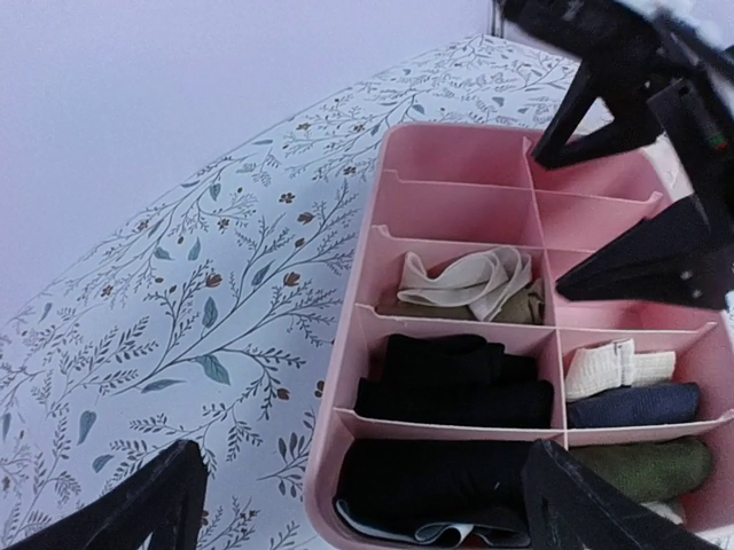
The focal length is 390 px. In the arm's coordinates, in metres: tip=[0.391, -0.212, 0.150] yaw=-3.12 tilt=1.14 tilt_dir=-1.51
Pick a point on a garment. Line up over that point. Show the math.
Garment: at (663, 403)
Where the gripper would land: (382, 500)
Gap right in the picture ≈ 0.167 m
Gap up in the picture ≈ 0.029 m
Picture right, in the arm's axes = (cos(yaw), sin(yaw)) = (cos(-3.12), sin(-3.12)) = (-1.000, -0.022)
Picture up, in the arm's axes = (-sin(yaw), cos(yaw)) = (0.022, -1.000)
Move = gap right × picture right + gap up × picture up = 0.167 × (-1.000, -0.022) + 0.029 × (0.022, -1.000) = (-0.166, -0.033) m
New position = tip + move = (0.391, -0.212) + (-0.166, -0.033) = (0.225, -0.245) m
Length of the move = √((-0.166)² + (-0.033)²) = 0.169 m
Lined up before the move (within 0.02 m)? 0.169 ≥ 0.02, so no
